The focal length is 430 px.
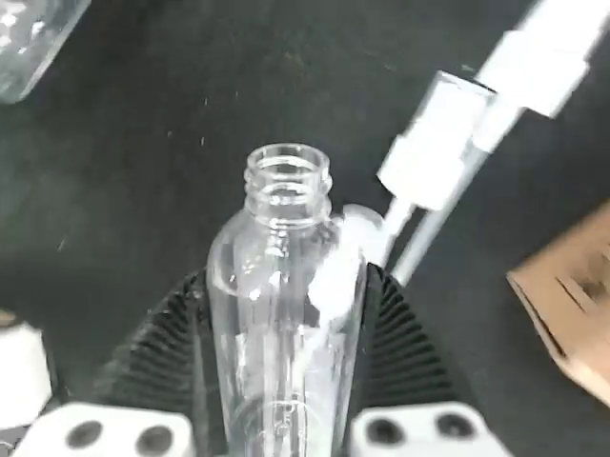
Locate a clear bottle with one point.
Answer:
(287, 218)

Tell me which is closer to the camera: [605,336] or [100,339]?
[605,336]

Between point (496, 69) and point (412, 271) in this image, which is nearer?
point (496, 69)

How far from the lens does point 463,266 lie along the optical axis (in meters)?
0.195

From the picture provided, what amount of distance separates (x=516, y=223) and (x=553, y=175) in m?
0.024

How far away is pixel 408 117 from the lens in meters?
0.161

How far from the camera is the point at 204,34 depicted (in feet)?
0.482

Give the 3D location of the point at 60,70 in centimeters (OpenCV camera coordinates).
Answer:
(-8.5, -5.4, 15.4)

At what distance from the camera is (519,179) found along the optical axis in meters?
0.172

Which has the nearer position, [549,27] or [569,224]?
[549,27]

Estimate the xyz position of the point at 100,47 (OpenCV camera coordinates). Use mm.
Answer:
(-69, -60, 150)

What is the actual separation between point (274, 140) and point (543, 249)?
0.125 metres

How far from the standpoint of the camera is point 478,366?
8.88 inches

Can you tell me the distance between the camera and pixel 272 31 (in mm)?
146

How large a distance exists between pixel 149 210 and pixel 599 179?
18.3cm

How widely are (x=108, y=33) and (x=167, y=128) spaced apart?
0.036 meters

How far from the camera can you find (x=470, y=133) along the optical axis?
14.8cm

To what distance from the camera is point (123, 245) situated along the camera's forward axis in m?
0.193
